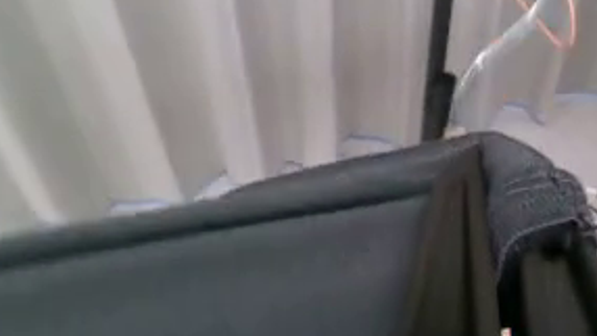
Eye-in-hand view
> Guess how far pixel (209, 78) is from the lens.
In this image, the depth of pixel (209, 78) is roughly 1471 millimeters.
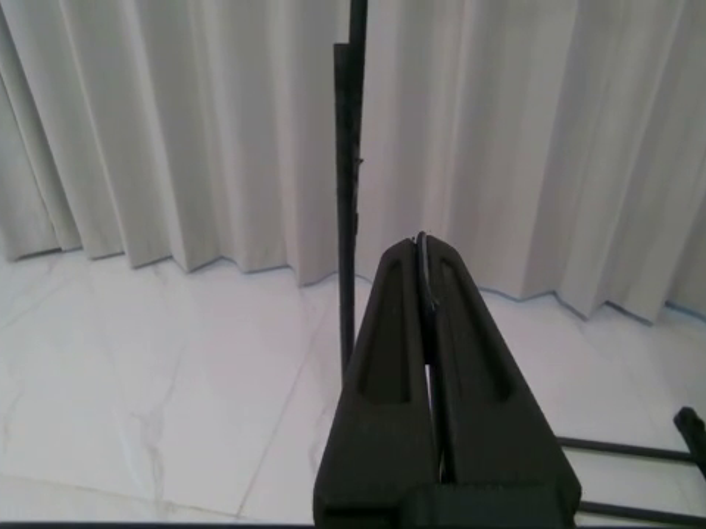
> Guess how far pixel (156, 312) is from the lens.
In this image, the depth of pixel (156, 312) is roughly 1360 millimeters.
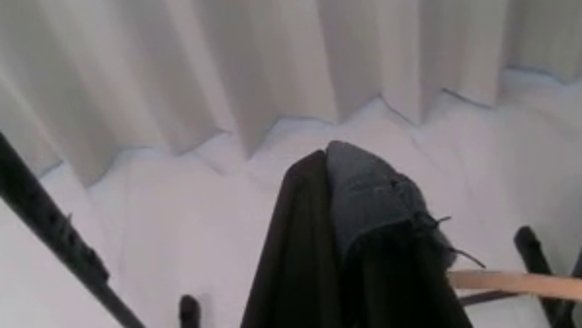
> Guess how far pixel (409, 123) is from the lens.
In this image, the depth of pixel (409, 123) is roughly 1563 millimeters.
